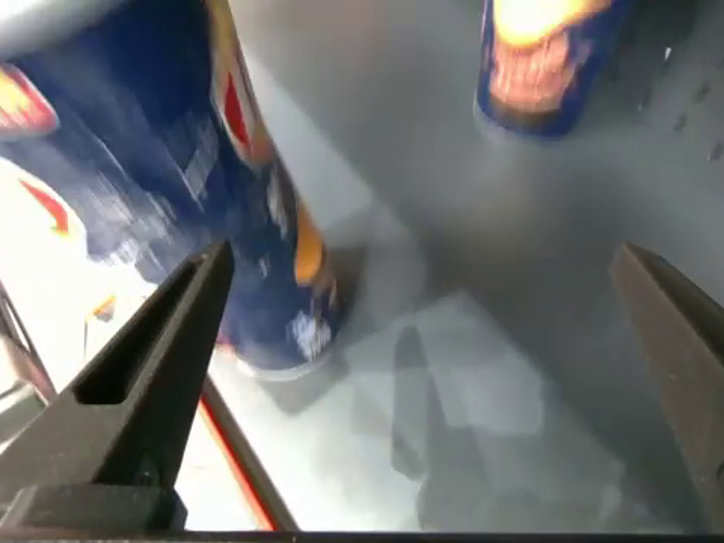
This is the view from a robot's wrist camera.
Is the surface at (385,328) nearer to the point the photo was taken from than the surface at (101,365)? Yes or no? No.
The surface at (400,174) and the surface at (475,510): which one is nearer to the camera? The surface at (475,510).
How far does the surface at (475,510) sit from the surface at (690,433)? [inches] ~6.3 in.
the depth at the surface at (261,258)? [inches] ~6.9 in.
